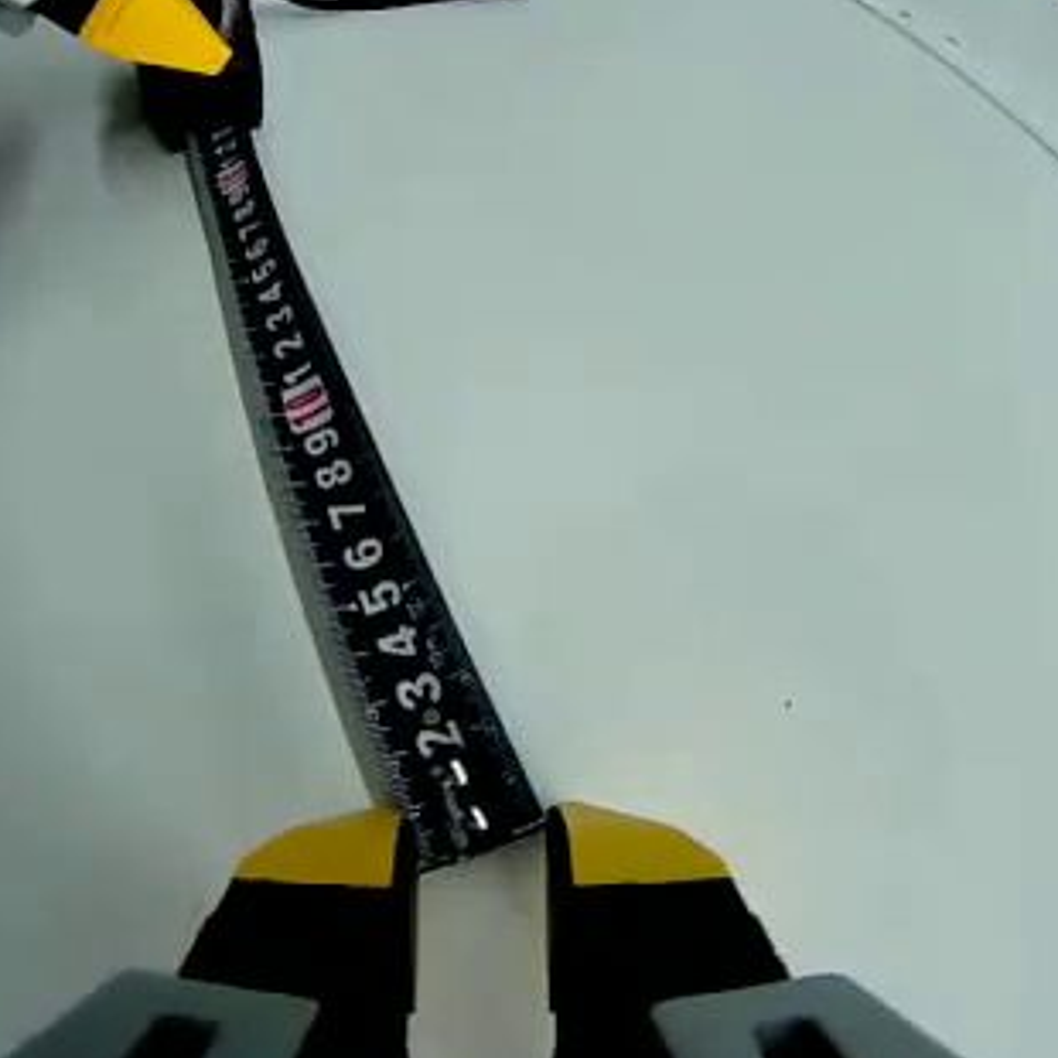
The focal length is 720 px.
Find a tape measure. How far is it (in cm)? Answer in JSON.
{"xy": [431, 745], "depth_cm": 11.9}
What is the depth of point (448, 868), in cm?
11.9
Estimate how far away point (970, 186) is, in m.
0.234
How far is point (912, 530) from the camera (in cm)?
15.6
